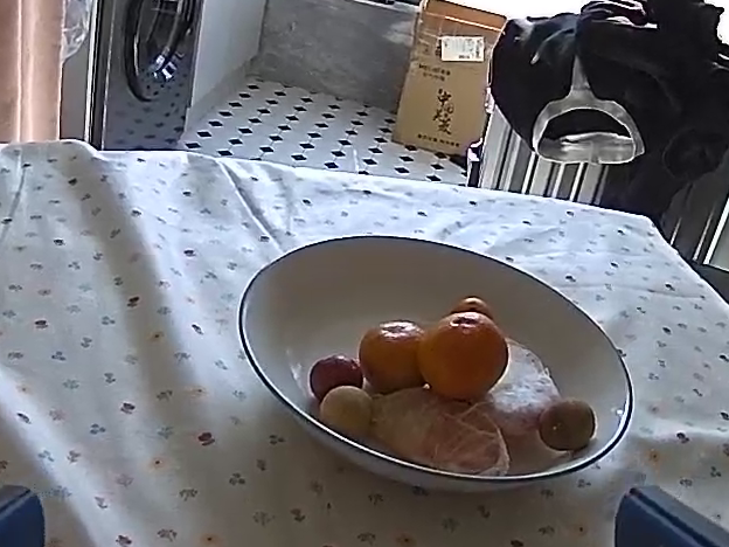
Toward the white bowl at (x=306, y=311): must the large orange mandarin at (x=462, y=353) shift left or right in the frame?
left

is the large orange mandarin at (x=462, y=353) less than 30 mm across
no

